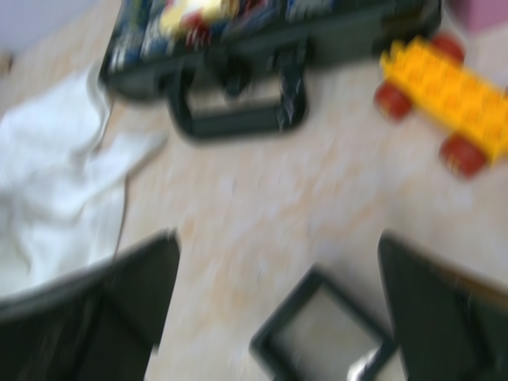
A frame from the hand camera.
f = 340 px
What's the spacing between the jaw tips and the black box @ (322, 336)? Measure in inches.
4.4 inches

